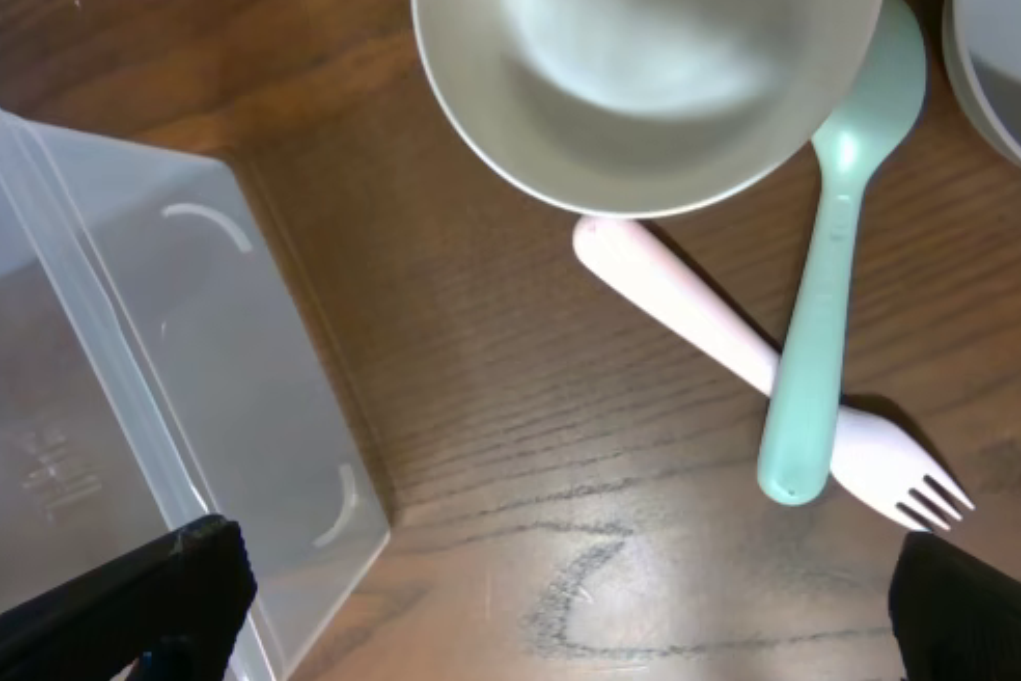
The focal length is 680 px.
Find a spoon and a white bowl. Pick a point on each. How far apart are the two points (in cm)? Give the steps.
Spoon: at (868, 125), depth ≈ 19.9 cm
White bowl: at (638, 79), depth ≈ 21.6 cm
Offset across the image ≈ 6.9 cm
Depth offset = 21.6 − 19.9 = 1.7 cm
Total distance = √(offset across the image² + depth offset²) = √(6.9² + 1.7²) = 7.1 cm
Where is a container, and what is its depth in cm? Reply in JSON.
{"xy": [121, 410], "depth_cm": 15.0}
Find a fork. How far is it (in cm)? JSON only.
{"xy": [887, 470], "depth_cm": 21.6}
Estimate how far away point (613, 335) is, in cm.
23.2
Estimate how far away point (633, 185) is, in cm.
21.0
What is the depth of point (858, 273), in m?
0.213
